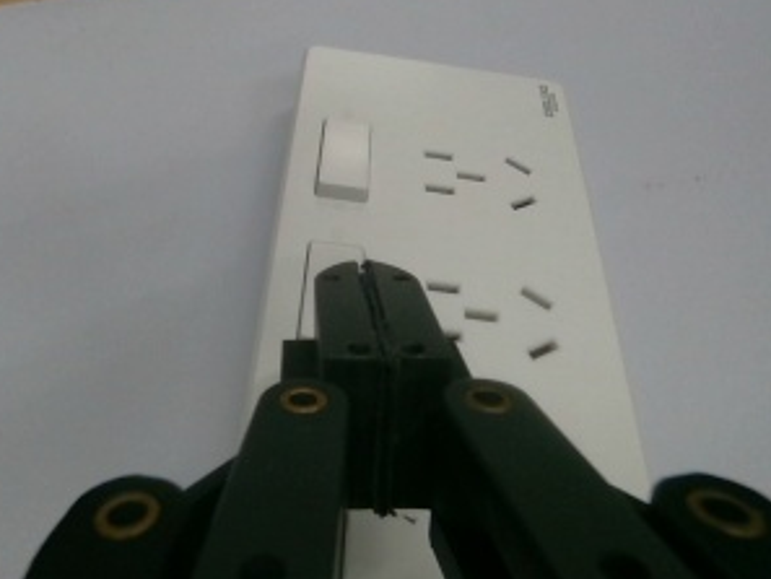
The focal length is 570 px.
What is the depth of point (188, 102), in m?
0.197
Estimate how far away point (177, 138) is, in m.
0.187
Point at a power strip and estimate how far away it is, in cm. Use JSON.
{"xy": [434, 188], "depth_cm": 15.4}
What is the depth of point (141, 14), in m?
0.222
